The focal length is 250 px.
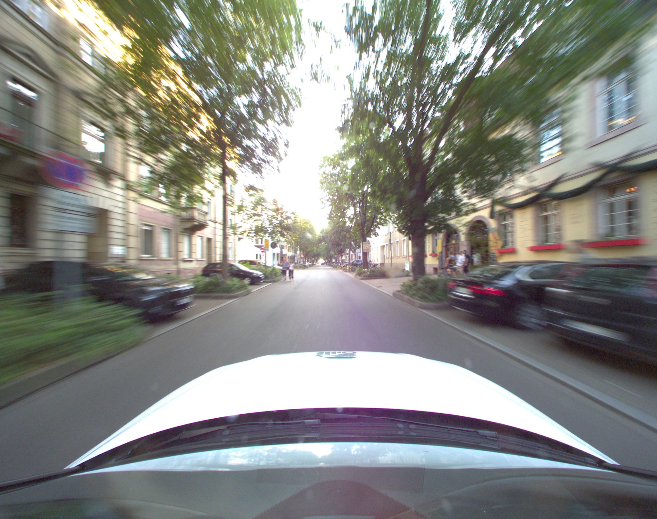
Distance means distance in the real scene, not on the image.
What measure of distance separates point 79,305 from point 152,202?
1279 cm

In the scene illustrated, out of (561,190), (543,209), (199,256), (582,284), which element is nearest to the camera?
(582,284)

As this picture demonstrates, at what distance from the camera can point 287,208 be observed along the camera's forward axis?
20646mm

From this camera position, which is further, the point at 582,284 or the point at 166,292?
the point at 166,292

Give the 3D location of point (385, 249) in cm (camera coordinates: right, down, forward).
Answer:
(795, -134, 3741)

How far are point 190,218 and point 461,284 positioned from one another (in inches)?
699

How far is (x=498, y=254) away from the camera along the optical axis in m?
13.4

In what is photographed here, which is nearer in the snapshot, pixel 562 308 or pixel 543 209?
pixel 562 308

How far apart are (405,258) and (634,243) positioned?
68.9ft

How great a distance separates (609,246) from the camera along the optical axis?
829cm

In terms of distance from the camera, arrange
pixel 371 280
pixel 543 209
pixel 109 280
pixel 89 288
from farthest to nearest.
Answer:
1. pixel 371 280
2. pixel 543 209
3. pixel 109 280
4. pixel 89 288

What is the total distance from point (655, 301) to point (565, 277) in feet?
3.31

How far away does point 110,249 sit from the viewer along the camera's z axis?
1161cm

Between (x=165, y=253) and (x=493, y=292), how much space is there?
59.3ft

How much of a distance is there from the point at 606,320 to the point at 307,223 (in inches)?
1868

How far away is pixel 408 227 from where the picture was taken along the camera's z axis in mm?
9553

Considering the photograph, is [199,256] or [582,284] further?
[199,256]

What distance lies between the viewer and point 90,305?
4327mm

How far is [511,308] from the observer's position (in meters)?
4.97

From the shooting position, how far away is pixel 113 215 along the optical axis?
38.5 ft

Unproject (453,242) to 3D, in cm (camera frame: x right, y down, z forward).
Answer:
(912, -114, 1859)

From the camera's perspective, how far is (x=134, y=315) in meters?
4.87

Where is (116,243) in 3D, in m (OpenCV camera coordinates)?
(-10.43, -0.67, 11.84)
